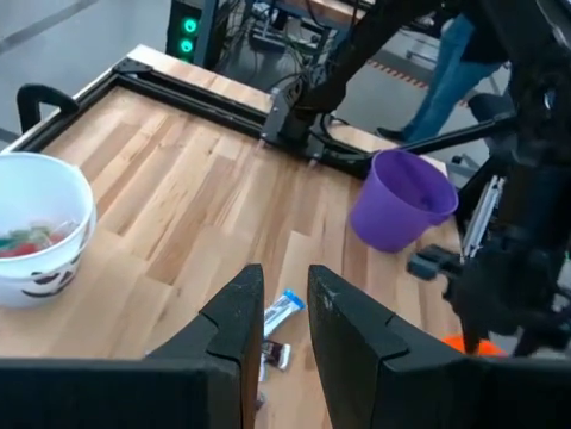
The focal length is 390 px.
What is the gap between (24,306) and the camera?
404mm

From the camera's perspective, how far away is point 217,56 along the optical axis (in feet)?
7.235

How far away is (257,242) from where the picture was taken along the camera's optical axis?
0.586 m

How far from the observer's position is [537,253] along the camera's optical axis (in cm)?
32.5

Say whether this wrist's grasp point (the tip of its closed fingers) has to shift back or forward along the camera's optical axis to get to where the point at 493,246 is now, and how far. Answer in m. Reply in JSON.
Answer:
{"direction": "forward", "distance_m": 0.236}

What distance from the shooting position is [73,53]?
7.560 ft

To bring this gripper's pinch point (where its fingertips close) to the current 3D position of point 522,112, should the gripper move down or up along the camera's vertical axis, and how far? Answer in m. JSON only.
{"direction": "up", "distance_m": 0.102}

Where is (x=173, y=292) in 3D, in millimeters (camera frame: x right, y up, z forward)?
(-144, -100, 481)

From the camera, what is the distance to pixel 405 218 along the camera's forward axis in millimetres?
597

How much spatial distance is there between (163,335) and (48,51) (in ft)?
8.188

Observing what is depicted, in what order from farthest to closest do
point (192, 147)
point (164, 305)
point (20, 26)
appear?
point (20, 26) > point (192, 147) > point (164, 305)

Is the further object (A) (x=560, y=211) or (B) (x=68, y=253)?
(B) (x=68, y=253)

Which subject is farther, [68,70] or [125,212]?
[68,70]

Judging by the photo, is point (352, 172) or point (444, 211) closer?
point (444, 211)

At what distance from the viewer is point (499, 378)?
0.039 m

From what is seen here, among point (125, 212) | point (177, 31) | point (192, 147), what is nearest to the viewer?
point (125, 212)

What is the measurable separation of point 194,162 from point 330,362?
2.012 feet

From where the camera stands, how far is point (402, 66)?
3.731m

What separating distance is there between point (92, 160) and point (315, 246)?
0.381 m

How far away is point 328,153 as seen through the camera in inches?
30.23

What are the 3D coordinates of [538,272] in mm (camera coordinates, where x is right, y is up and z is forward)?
(202, -46, 324)

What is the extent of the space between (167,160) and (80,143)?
141 millimetres

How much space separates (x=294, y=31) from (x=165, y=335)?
2.789 m

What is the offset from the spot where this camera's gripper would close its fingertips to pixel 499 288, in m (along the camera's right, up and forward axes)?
(0.177, -0.043, 0.226)

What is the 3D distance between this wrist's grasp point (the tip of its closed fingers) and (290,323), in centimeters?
41.9

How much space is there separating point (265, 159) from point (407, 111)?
272.2cm

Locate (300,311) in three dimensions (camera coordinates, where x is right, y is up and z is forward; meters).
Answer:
(0.019, -0.132, 0.527)
